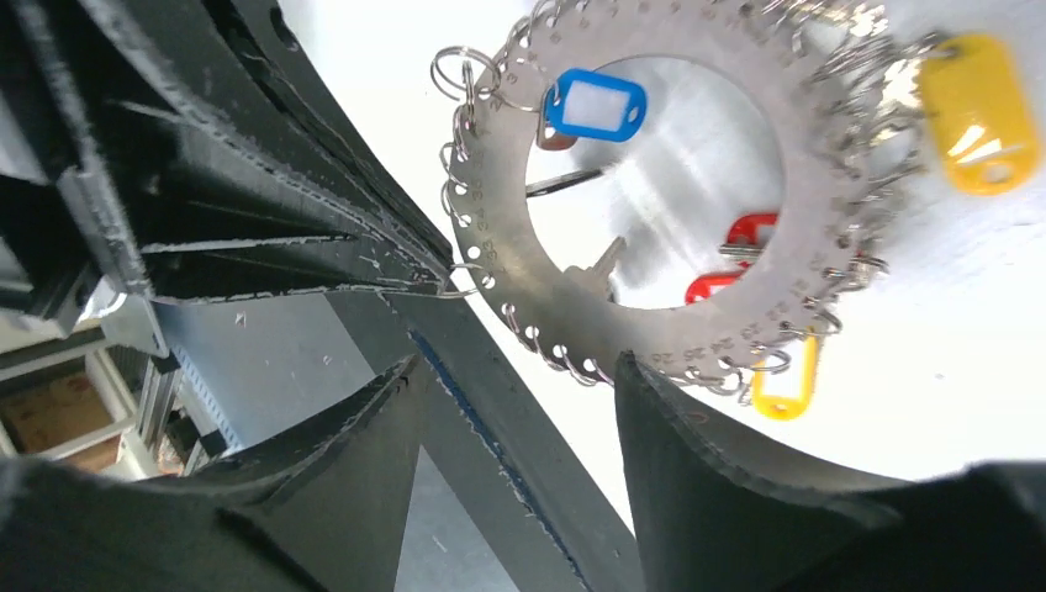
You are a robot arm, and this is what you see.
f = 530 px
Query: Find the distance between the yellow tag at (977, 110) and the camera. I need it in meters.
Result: about 0.16 m
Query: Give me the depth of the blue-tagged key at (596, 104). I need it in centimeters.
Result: about 18 cm
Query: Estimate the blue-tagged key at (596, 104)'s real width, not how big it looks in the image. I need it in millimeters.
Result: about 22 mm
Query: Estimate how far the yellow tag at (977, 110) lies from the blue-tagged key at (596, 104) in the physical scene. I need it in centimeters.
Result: about 12 cm
